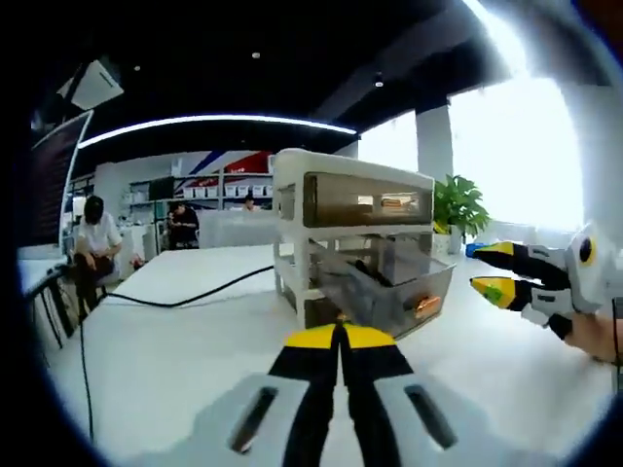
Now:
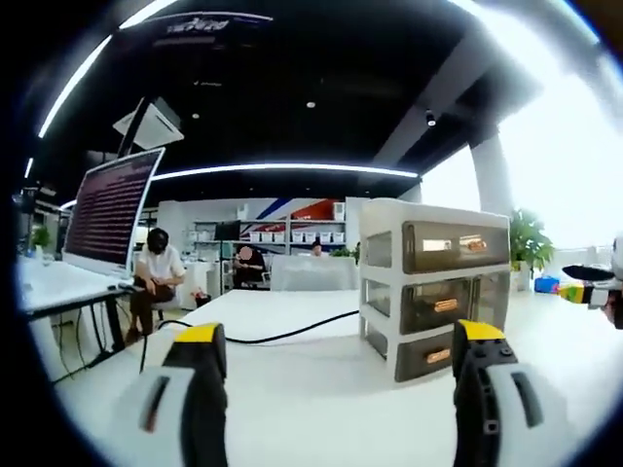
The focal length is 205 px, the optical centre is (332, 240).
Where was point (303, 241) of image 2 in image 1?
[236, 195]
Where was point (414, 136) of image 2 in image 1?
[358, 95]
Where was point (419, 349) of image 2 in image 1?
[329, 306]
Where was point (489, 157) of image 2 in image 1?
[433, 124]
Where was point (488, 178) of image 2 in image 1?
[429, 143]
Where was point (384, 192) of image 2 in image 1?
[321, 146]
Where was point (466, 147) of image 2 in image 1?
[412, 111]
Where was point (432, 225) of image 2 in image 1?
[339, 178]
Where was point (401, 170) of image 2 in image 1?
[340, 126]
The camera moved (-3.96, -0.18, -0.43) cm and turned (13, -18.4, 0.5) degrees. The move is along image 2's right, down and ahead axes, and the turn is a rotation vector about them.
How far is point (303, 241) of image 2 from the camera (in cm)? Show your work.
In image 1: (236, 195)
Lens distortion: too large to triangulate
Depth ≈ 511.3 cm
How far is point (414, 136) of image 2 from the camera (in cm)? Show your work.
In image 1: (358, 95)
Lens distortion: too large to triangulate
Depth ≈ 277.9 cm
